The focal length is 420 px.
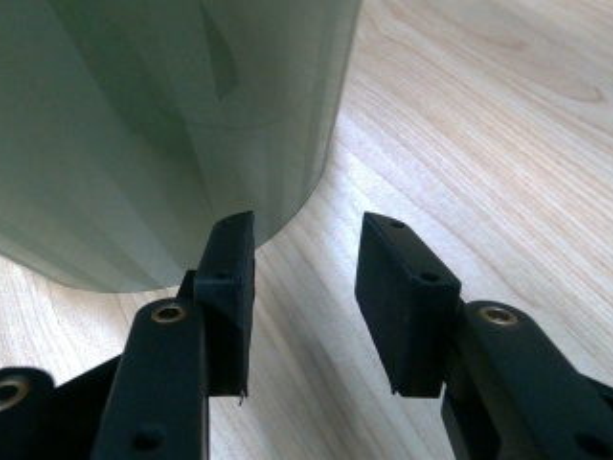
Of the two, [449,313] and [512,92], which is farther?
[512,92]

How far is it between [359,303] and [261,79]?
0.195 ft

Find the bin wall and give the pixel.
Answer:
(98, 123)

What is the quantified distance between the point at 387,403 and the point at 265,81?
0.329 ft

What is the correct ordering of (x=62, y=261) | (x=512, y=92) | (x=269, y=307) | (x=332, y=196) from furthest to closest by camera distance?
(x=512, y=92)
(x=332, y=196)
(x=269, y=307)
(x=62, y=261)

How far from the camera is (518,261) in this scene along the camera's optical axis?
15.4cm

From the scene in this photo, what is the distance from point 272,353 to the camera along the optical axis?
13.7 centimetres

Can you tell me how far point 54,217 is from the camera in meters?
0.092

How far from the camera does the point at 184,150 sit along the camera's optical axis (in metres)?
0.095

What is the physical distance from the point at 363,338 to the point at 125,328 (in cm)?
8.2

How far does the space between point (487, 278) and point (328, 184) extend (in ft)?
0.220

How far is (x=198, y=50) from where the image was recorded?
0.251 feet

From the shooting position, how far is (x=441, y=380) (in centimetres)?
8.2

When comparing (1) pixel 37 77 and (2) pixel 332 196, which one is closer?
(1) pixel 37 77

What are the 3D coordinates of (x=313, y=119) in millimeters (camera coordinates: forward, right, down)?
(123, 2, -32)

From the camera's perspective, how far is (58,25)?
0.060m

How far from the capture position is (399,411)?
12.9cm

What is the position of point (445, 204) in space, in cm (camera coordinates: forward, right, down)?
(16.6, 5.3, -1.0)
